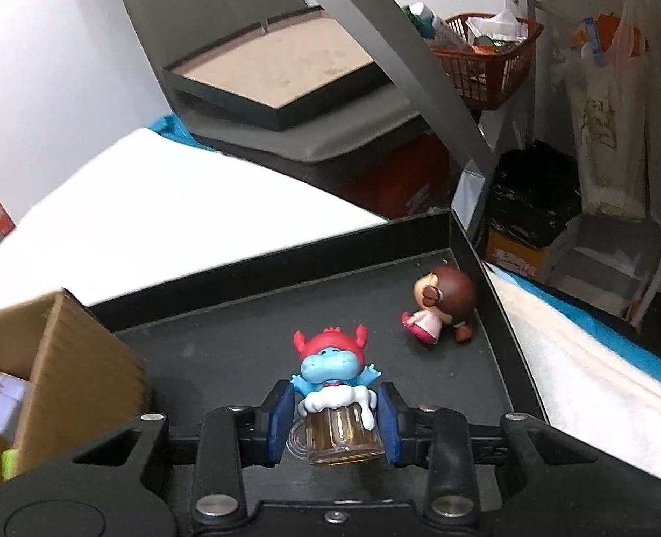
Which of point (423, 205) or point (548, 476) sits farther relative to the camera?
point (423, 205)

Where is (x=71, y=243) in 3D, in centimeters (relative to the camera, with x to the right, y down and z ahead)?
(-31.7, -3.5, 41.6)

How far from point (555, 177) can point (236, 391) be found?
579 mm

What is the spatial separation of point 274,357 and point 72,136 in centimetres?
148.7

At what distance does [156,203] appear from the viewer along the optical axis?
0.411 m

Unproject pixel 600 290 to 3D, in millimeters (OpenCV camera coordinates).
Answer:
(557, 37, 692)

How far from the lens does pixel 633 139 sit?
1.165ft

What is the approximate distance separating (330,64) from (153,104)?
1.147 m

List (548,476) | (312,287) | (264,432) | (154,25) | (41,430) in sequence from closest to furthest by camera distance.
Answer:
(548,476), (264,432), (41,430), (312,287), (154,25)

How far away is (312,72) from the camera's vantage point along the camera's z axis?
58.5 centimetres

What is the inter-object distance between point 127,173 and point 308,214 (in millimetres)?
330

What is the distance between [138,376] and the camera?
20.7cm

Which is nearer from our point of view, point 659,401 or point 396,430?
point 396,430

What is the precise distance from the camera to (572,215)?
52.7 centimetres

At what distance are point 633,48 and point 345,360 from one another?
0.457 meters

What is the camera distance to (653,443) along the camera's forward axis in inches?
5.37

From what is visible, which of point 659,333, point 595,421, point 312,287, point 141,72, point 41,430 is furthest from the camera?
point 141,72

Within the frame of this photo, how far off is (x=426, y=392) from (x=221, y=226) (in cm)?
23.0

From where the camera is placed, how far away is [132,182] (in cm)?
47.1

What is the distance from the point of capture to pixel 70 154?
4.112 feet

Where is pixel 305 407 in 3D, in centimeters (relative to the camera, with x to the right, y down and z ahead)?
(-0.8, 4.4, 12.3)

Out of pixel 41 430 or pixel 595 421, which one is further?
pixel 595 421

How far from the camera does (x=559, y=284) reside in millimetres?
687
